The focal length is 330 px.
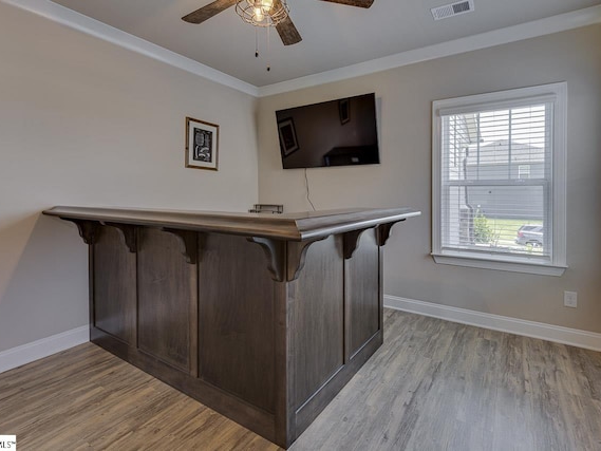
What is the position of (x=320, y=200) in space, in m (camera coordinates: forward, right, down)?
(3.83, 0.24, -0.29)

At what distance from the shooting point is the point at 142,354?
7.16 ft

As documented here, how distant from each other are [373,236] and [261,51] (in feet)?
6.95

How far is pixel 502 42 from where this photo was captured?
2.72 meters

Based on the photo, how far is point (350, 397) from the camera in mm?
1884

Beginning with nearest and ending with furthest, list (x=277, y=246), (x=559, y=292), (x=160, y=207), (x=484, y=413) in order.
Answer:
(x=277, y=246) → (x=484, y=413) → (x=559, y=292) → (x=160, y=207)

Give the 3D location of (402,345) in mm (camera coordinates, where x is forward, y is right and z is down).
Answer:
(2535, 793, 931)

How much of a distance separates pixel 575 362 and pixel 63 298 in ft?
12.3

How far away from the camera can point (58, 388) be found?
2.02 meters

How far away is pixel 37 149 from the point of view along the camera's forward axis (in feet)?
7.70

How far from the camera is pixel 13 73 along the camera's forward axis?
2230 millimetres

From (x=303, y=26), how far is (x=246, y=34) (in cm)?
51

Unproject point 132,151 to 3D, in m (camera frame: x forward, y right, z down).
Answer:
(2.91, -1.47, -0.65)

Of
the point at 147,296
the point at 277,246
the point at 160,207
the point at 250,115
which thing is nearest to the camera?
the point at 277,246

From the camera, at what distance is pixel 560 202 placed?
252 centimetres

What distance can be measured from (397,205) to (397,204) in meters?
0.01

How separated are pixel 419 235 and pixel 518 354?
1.25 meters

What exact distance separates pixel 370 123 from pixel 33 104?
2.76 meters

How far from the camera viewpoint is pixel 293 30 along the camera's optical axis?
6.73 feet

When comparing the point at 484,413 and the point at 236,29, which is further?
the point at 236,29

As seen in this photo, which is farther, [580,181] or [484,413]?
[580,181]

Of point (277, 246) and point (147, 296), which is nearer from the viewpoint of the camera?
point (277, 246)

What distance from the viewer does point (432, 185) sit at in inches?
121
